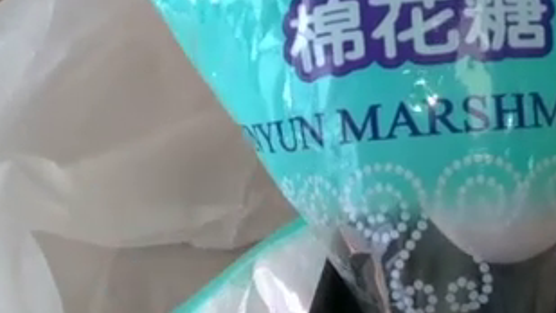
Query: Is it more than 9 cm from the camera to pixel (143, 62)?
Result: yes
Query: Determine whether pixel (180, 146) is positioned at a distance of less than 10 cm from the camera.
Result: no
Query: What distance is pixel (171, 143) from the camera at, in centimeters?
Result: 20.1 cm
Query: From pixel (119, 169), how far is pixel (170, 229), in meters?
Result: 0.024 m
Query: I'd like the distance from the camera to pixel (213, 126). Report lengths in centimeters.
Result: 20.3 cm
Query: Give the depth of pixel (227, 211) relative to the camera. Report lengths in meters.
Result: 0.199 m
